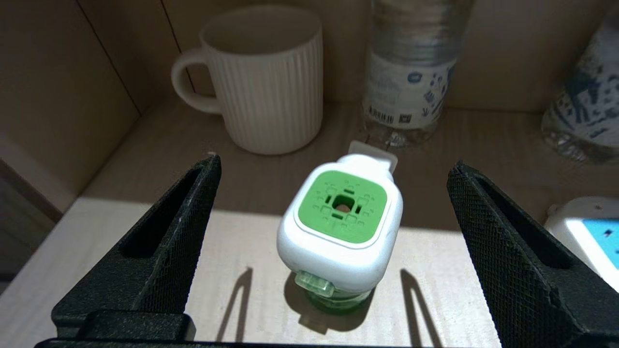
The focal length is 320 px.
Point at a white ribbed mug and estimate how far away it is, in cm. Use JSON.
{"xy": [263, 78], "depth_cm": 22.4}
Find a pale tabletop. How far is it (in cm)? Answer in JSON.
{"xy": [232, 310], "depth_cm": 19.0}
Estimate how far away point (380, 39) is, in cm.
22.4
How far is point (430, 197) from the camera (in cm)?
23.9
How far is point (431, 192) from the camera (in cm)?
24.2
